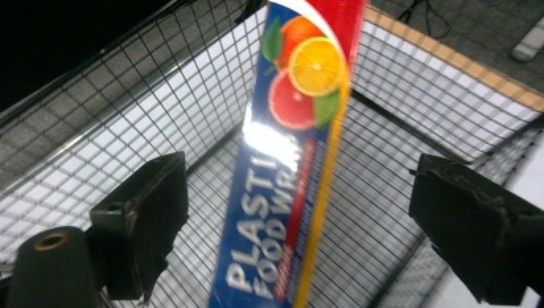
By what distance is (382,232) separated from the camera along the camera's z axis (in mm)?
257

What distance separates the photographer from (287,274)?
0.148 meters

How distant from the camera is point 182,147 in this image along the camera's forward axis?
308 mm

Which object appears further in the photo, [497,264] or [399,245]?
[399,245]

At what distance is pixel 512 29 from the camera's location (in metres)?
1.145

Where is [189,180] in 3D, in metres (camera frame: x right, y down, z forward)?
(-0.084, 0.027, 0.293)

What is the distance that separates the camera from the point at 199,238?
267 millimetres

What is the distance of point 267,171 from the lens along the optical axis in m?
0.153

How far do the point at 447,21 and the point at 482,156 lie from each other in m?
1.230

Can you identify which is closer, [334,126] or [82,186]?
[334,126]

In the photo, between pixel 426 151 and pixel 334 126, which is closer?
pixel 334 126

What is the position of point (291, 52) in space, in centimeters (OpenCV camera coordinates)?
(1.0, -5.5, 15.5)

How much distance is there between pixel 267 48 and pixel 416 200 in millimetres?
110

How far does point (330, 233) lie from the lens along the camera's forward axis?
259mm

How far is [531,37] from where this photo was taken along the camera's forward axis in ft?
3.456

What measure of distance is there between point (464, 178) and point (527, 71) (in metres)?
1.329

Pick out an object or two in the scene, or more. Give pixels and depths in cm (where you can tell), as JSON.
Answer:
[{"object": "box", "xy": [288, 196], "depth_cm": 15.1}, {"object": "basket mesh", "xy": [123, 130]}]

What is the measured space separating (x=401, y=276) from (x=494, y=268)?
0.636ft
